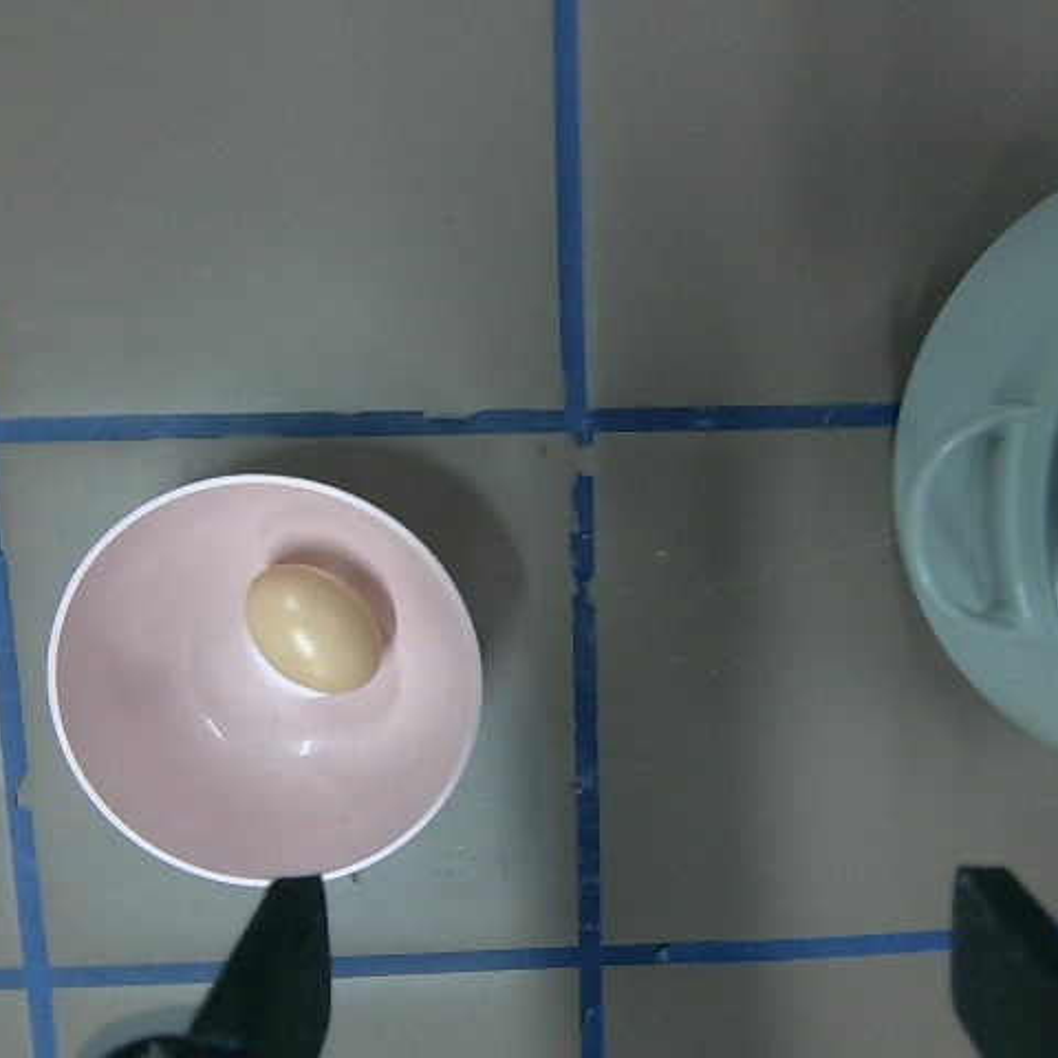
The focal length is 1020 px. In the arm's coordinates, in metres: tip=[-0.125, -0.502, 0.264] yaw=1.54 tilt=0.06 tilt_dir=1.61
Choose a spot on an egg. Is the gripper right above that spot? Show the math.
Egg: pixel (314, 629)
Where the gripper would land: (549, 600)
Error right in the image ~ -0.090 m
Error up in the image ~ -0.002 m
Image right, in the arm's axes = (cos(yaw), sin(yaw)) = (cos(1.54), sin(1.54)) = (0.031, 1.000)
Image up, in the arm's axes = (-sin(yaw), cos(yaw)) = (-1.000, 0.031)
Move = error right * image right + error up * image up = -0.090 * (0.031, 1.000) + (-0.002) * (-1.000, 0.031) = (-0.001, -0.090) m
New position = tip + move = (-0.125, -0.502) + (-0.001, -0.090) = (-0.126, -0.592) m
Length of the move = sqrt((-0.001)**2 + (-0.090)**2) = 0.090 m
Lined up (within 0.02 m)? 0.090 >= 0.02, so no
